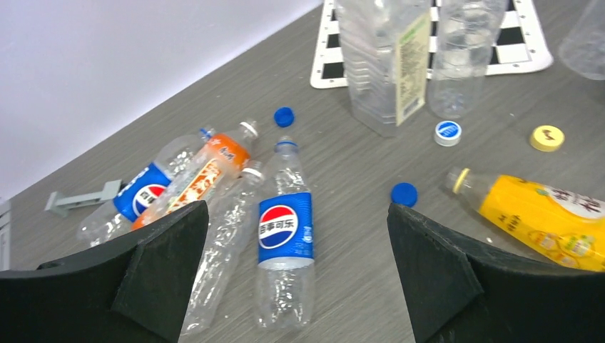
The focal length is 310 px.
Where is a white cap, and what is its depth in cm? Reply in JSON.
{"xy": [448, 130], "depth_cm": 38.6}
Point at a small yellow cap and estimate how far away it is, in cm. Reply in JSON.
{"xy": [547, 139], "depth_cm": 35.2}
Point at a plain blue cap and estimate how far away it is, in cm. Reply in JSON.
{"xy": [404, 193], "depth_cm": 36.4}
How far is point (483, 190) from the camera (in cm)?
31.3
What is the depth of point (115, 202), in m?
0.414
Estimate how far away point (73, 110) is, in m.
0.534
